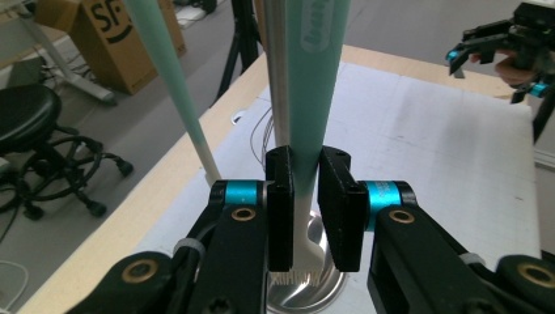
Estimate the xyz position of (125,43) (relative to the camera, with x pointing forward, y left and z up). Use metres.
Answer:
(1.467, 0.794, 0.589)

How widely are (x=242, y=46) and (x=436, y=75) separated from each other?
3.549 feet

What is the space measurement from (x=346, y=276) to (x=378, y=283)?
330 mm

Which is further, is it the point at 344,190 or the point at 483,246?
the point at 483,246

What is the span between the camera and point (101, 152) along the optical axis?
120.4 cm

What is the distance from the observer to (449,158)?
1.562 ft

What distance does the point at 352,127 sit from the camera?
1.747ft

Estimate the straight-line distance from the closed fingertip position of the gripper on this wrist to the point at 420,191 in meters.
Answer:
0.392

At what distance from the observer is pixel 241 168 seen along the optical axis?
1.596 ft

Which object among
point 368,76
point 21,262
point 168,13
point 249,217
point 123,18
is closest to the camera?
point 249,217

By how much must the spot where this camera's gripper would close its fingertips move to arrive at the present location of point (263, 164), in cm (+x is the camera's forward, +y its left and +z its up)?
(37.5, 3.4, -0.5)

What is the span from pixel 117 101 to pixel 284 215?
180.9 centimetres

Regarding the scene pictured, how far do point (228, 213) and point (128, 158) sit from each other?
4.720 ft

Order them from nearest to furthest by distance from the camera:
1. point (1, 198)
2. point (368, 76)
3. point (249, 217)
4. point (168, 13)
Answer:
point (249, 217), point (368, 76), point (1, 198), point (168, 13)

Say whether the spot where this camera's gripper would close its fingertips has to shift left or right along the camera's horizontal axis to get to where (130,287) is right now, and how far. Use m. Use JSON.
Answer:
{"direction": "left", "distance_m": 0.035}

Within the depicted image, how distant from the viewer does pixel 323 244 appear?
15.37 inches

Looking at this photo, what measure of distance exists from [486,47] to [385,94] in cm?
19.5

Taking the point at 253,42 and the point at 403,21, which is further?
the point at 403,21

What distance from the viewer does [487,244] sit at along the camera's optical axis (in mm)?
385

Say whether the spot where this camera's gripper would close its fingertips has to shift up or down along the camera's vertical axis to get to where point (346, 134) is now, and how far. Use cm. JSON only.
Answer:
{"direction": "up", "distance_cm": 4.9}

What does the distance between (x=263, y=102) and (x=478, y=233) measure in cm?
42.7

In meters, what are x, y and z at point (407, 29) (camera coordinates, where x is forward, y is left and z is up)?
(1.895, -0.872, 0.857)

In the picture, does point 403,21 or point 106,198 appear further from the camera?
point 403,21

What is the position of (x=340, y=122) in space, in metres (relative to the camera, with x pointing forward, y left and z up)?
(0.542, -0.120, 0.066)

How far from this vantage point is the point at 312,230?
15.87 inches

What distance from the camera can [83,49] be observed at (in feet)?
4.859

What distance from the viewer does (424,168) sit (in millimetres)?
467
